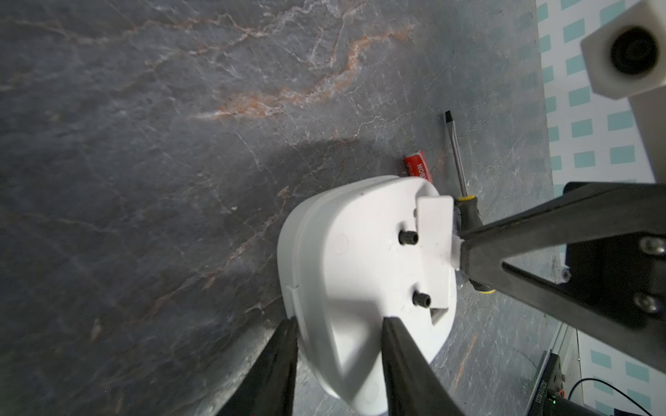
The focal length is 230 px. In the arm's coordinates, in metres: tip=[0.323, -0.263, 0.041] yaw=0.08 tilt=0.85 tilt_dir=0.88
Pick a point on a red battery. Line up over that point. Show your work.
Red battery: at (417, 166)
Where the gripper would land: (336, 333)
Error right in the image ~ 0.088 m
Error up in the image ~ 0.081 m
Image right, in the arm's axes = (cos(yaw), sin(yaw)) = (cos(0.08), sin(0.08)) = (0.997, 0.080)
Image up, in the arm's axes = (-sin(yaw), cos(yaw)) = (-0.080, 0.997)
Move = error right * image right + error up * image up = 0.088 * (0.997, 0.080) + 0.081 * (-0.080, 0.997) = (0.081, 0.088) m
Target = tip + move = (0.323, -0.263) + (0.081, 0.088) = (0.404, -0.175) m
Distance to move = sqrt(0.081**2 + 0.088**2) = 0.120 m
Lined up before the move (within 0.02 m)? 0.120 >= 0.02, so no
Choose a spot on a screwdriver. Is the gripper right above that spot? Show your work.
Screwdriver: at (466, 198)
Where the gripper would land: (336, 333)
Error right in the image ~ 0.158 m
Error up in the image ~ 0.064 m
Image right, in the arm's axes = (cos(yaw), sin(yaw)) = (cos(0.08), sin(0.08)) = (0.997, 0.080)
Image up, in the arm's axes = (-sin(yaw), cos(yaw)) = (-0.080, 0.997)
Move = error right * image right + error up * image up = 0.158 * (0.997, 0.080) + 0.064 * (-0.080, 0.997) = (0.152, 0.076) m
Target = tip + move = (0.323, -0.263) + (0.152, 0.076) = (0.475, -0.187) m
Distance to move = sqrt(0.152**2 + 0.076**2) = 0.170 m
Lined up (within 0.02 m)? 0.170 >= 0.02, so no
